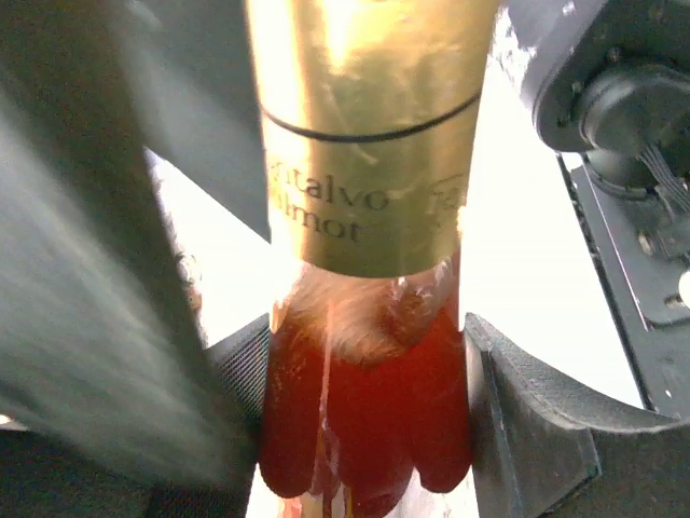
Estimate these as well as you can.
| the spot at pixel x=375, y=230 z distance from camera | 7.1 centimetres |
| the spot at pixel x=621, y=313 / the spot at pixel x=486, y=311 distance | 7.7 centimetres |
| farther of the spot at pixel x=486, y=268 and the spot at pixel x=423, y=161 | The spot at pixel x=486, y=268 |
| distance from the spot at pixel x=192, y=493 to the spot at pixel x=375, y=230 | 4.1 centimetres |
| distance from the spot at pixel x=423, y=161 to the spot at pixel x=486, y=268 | 24.4 centimetres |
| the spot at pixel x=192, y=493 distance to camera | 5.0 centimetres |
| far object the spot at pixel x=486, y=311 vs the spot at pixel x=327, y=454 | The spot at pixel x=486, y=311 |
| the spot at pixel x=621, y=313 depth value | 23.7 centimetres |
